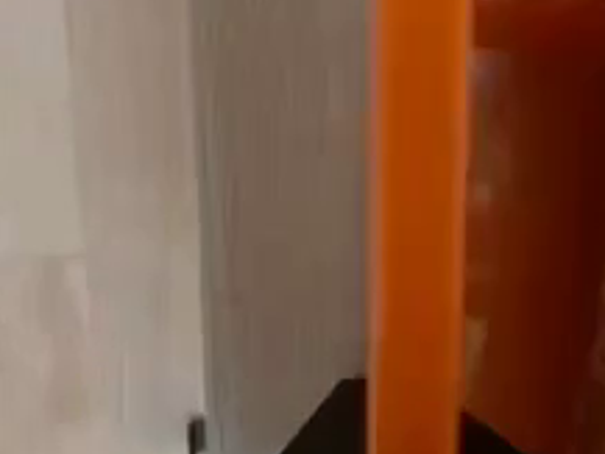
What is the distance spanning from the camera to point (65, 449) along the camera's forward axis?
0.262 m

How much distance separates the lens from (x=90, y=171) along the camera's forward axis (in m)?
0.242

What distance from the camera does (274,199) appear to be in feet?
0.824

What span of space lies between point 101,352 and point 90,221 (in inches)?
1.52

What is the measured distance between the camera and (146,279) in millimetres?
252

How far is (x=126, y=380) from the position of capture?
25.9 cm

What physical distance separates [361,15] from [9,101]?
0.310ft

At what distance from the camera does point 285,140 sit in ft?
0.811

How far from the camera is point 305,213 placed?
0.254 metres

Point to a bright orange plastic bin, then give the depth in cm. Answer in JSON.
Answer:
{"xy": [414, 257], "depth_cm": 6.0}

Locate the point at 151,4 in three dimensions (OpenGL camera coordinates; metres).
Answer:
(-0.039, 0.057, -0.233)

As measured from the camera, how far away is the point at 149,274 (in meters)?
0.252

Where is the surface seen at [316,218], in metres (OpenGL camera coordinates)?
(0.004, 0.002, -0.254)

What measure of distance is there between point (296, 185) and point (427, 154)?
192mm
